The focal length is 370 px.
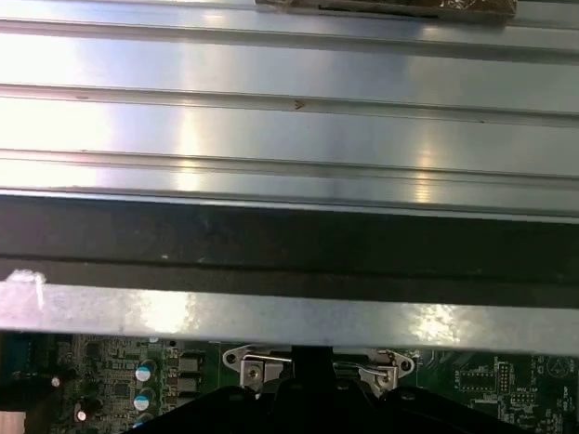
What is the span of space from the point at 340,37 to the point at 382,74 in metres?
0.04

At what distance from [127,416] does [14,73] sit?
0.705 ft

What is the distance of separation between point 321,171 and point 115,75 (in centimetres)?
14.1

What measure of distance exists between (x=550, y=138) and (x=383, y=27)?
128 mm

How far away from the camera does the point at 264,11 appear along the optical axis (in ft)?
0.75

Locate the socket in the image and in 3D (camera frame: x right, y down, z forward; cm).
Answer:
(256, 362), at (-1.8, 7.7, 19.3)

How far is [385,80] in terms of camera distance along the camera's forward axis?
9.16 inches

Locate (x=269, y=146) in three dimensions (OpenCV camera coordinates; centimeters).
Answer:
(-1.2, -4.4, 23.2)

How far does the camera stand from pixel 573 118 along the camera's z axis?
236mm

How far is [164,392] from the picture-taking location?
19.5cm

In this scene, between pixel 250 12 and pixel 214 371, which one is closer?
pixel 214 371

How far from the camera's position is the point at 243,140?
0.758 feet

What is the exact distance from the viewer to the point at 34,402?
0.17 metres

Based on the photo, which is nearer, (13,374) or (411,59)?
(13,374)

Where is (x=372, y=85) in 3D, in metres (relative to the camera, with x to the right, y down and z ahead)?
(0.052, -0.083, 0.232)

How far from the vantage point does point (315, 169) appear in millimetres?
234

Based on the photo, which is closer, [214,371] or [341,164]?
[214,371]

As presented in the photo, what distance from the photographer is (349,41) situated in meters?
0.23
